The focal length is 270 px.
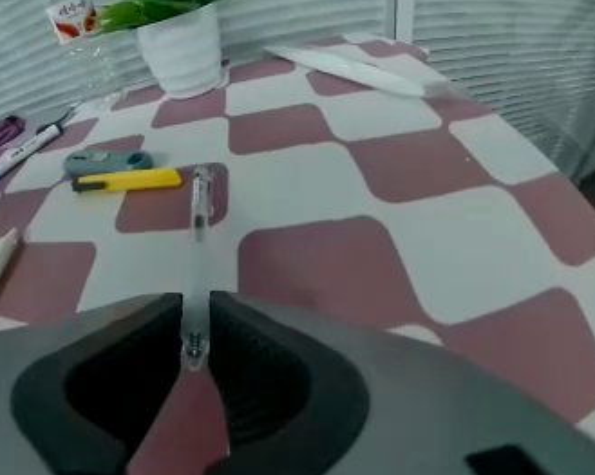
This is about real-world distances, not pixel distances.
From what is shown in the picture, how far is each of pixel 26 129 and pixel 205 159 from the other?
36.9 centimetres

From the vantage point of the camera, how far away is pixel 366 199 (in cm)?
17.4

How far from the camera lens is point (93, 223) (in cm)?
16.5

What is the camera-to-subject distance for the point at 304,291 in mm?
142

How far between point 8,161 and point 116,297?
0.910ft

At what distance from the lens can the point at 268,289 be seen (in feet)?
0.466

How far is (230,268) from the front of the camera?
0.149m

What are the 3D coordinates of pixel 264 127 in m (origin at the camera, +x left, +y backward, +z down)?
(0.025, -0.225, -0.095)

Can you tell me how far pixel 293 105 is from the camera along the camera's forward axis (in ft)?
0.796

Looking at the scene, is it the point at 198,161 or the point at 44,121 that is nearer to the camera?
the point at 198,161

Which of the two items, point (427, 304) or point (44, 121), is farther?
point (44, 121)

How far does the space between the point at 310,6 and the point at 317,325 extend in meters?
0.441

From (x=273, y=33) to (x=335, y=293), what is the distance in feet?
1.306

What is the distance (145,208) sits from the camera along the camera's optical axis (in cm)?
17.3

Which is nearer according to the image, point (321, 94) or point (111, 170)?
point (111, 170)

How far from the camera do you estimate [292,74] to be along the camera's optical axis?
28.6 centimetres

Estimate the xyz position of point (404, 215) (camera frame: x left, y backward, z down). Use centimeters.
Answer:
(-6.2, -16.6, -1.1)

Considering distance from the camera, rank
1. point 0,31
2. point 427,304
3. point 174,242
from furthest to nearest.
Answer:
1. point 0,31
2. point 174,242
3. point 427,304

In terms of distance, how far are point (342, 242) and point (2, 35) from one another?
0.585 m

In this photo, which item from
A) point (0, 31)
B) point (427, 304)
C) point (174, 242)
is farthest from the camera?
point (0, 31)

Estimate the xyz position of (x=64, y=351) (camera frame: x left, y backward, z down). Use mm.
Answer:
(53, -51, 32)

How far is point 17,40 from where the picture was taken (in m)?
0.205

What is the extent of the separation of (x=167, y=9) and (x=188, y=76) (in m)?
0.079
